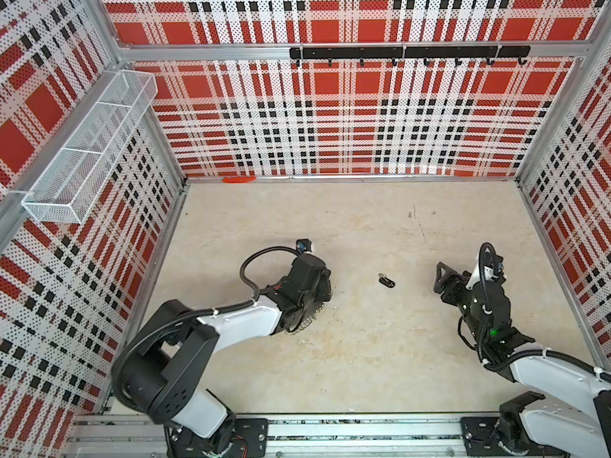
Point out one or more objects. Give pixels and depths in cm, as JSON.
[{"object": "black key tag with key", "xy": [384, 279], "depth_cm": 98.9}]
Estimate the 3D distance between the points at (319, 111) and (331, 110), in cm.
3.8
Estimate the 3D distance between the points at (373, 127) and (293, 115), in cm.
25.3
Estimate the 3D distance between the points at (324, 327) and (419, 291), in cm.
27.3
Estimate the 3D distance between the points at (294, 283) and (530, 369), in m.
0.434
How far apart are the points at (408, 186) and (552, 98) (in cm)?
48.6
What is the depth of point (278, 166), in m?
1.282
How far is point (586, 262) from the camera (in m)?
0.975
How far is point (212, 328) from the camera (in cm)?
49.5
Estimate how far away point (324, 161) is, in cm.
128.8
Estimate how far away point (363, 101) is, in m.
1.076
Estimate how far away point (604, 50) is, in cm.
90.3
